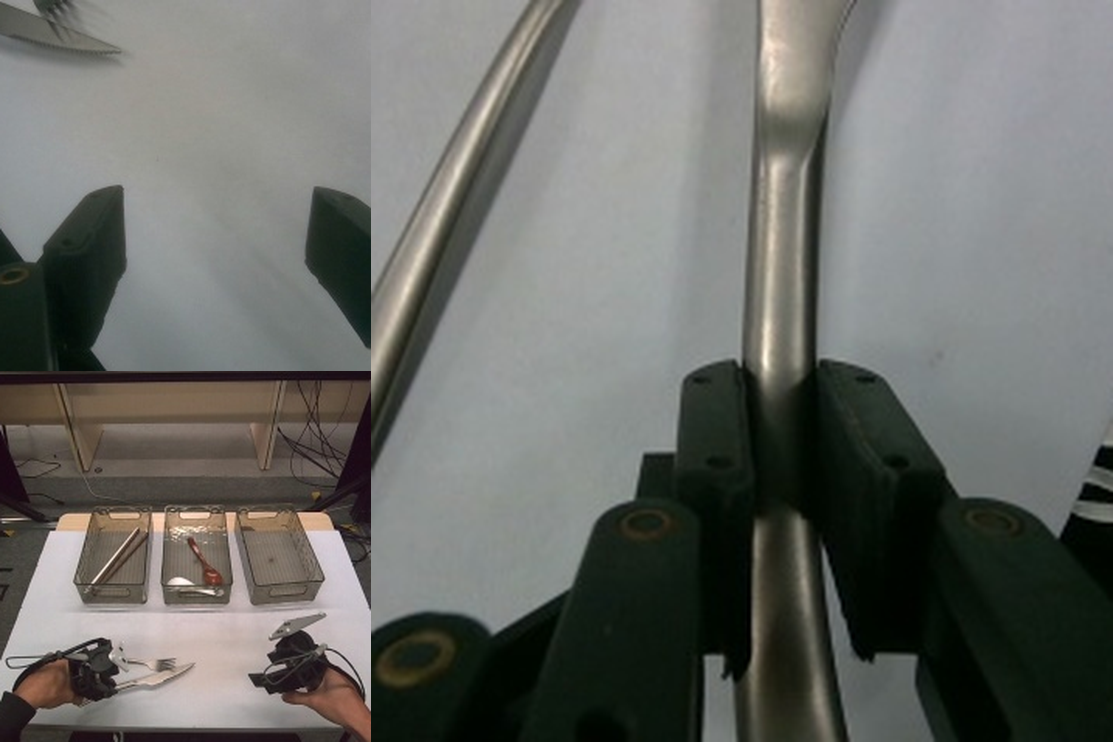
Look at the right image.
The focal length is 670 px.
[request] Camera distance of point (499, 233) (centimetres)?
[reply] around 11.7 cm
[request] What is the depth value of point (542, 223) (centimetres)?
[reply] around 11.7 cm
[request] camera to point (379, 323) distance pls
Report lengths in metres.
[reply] around 0.117 m
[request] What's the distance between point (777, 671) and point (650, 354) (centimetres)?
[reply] around 5.9 cm
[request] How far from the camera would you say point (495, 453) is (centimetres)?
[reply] around 12.1 cm
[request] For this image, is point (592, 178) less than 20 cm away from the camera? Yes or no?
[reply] yes
